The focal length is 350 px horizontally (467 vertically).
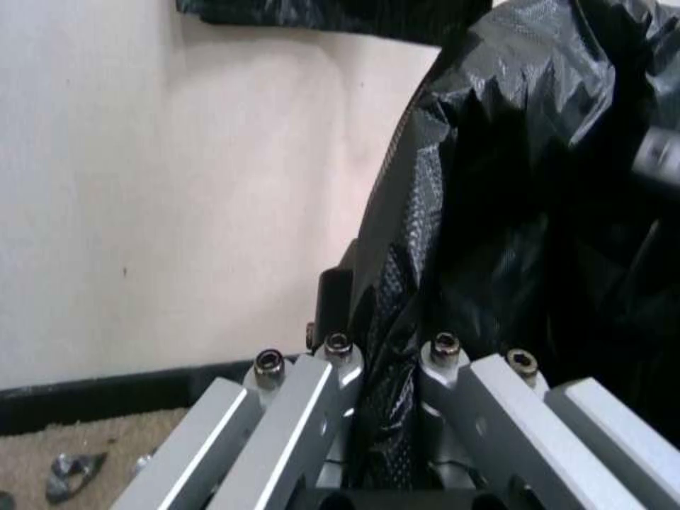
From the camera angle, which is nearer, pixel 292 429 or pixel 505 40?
pixel 292 429

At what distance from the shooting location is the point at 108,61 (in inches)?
12.66

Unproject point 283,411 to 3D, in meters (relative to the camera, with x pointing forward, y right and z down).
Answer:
(0.080, -0.013, 0.027)

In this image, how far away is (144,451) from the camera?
0.429 meters

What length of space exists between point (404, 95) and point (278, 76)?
0.151 metres

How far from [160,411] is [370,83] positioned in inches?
16.65

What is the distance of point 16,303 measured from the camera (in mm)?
378

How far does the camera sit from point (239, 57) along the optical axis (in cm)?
35.1

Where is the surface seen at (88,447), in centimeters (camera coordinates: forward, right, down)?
(42.1, -31.0, 17.7)

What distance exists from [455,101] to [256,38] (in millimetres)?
286

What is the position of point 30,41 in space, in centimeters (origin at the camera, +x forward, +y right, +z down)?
(30.2, -27.2, -14.2)

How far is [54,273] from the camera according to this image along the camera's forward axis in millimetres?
377

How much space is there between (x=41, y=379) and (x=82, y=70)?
290 mm

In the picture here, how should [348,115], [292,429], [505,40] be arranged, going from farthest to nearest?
[348,115], [505,40], [292,429]

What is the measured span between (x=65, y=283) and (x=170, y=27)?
0.245 m

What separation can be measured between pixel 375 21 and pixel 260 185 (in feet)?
0.598

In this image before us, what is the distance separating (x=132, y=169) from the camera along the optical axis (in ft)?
1.186

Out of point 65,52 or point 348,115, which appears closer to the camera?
point 65,52

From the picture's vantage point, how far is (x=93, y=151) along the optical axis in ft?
1.133

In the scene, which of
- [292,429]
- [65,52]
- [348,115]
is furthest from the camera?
[348,115]

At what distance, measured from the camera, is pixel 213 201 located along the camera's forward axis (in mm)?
396

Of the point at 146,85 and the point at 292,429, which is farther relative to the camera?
the point at 146,85

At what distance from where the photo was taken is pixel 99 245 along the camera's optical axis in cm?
38.0
